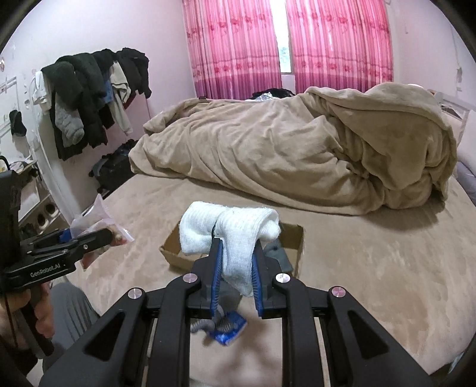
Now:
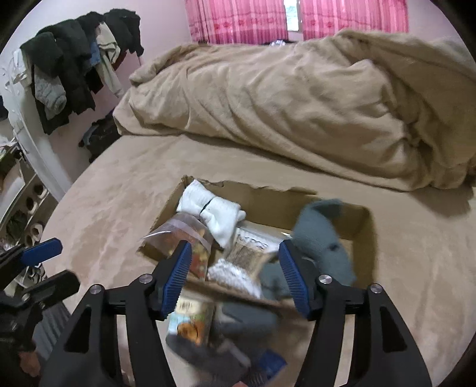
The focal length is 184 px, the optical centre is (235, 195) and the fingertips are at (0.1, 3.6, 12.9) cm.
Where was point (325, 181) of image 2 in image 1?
[284, 212]
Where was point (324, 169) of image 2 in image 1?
[284, 203]
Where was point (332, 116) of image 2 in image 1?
[286, 167]
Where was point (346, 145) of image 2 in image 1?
[299, 186]
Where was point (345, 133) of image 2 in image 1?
[297, 177]
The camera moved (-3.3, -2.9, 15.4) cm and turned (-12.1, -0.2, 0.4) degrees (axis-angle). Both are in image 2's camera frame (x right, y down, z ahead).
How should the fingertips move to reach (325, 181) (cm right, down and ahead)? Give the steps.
In image 1: (284, 212)
Lens distortion: too large to triangulate
Depth by eye ≈ 30.3 cm
Right of the camera ≈ 16.2 cm
Down from the camera ≈ -2.4 cm
From the fingertips = (right, down, depth) - fingertips = (16.2, -2.4, 30.3) - (0.1, 3.6, 12.9) = (16.1, -6.0, 17.4) cm
Between the fingers? no
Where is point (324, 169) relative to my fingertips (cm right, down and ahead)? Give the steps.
In image 1: (284, 203)
Lens distortion: too large to triangulate
Depth by eye ≈ 31.1 cm
Right of the camera ≈ 16.6 cm
Down from the camera ≈ -4.8 cm
From the fingertips = (right, down, depth) - fingertips = (16.6, -4.8, 31.1) - (0.1, 3.6, 12.9) = (16.5, -8.4, 18.2) cm
Between the fingers? no
